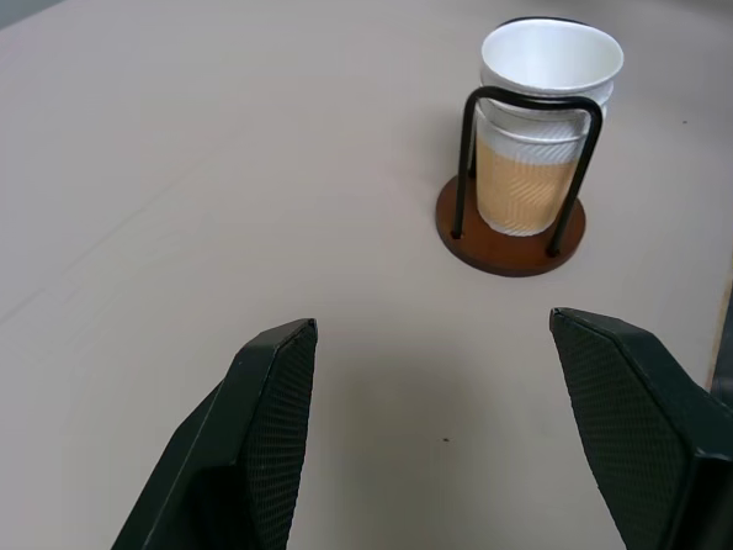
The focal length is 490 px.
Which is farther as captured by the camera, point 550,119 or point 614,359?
point 550,119

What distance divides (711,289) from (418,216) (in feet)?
0.599

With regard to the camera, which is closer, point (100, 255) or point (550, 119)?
point (550, 119)

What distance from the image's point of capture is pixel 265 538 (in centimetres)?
6.9

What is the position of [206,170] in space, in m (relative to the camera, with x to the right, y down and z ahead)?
(-0.118, -0.077, 0.359)

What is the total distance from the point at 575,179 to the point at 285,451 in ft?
0.735

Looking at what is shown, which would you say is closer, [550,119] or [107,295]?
[550,119]

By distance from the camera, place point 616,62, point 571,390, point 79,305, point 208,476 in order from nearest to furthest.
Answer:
point 208,476 < point 571,390 < point 616,62 < point 79,305

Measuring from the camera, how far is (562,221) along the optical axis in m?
0.270

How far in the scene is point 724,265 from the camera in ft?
0.953

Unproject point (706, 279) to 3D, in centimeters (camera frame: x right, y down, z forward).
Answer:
(20.6, 0.3, 28.7)

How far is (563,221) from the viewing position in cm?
26.9

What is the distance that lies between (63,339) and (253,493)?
0.268m

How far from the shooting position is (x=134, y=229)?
1.069ft

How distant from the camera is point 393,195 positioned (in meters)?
0.337

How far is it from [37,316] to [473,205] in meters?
0.272

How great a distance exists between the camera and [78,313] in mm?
290

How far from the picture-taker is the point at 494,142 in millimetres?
248

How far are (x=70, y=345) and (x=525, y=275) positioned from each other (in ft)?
0.872

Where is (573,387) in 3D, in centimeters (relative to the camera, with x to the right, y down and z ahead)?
(4.1, 2.2, 9.5)

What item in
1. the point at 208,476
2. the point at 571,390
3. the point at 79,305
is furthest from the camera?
the point at 79,305

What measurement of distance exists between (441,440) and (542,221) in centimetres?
14.6

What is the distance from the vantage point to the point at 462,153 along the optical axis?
0.860 ft
